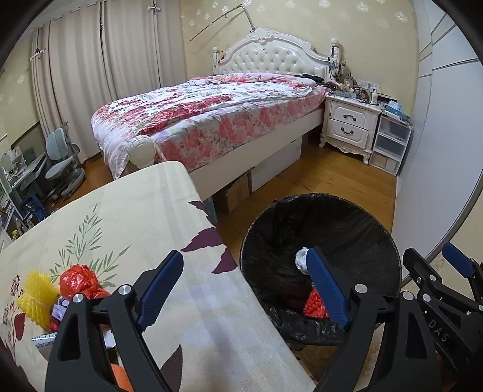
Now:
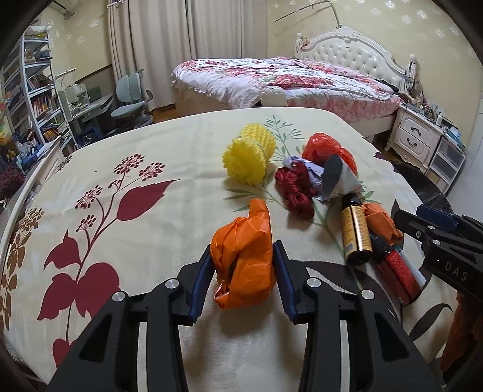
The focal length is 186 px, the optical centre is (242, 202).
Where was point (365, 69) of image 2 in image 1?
[285, 68]
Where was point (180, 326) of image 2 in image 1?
out of view
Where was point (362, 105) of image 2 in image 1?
[273, 111]
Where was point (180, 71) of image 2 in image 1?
[94, 120]
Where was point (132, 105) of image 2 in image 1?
[62, 163]
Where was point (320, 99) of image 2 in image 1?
[209, 125]
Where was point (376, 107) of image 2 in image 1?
[294, 107]
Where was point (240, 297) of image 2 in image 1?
out of view
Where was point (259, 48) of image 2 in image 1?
[179, 72]
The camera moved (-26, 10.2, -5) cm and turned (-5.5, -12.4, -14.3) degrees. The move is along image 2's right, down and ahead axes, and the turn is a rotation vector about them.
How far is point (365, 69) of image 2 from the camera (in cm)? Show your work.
In image 1: (285, 68)
Lens distortion: too large to triangulate
Depth by eye ≈ 143.3 cm
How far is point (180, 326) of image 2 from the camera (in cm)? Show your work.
In image 1: out of view, so can't triangulate
Depth by eye ≈ 10.6 cm
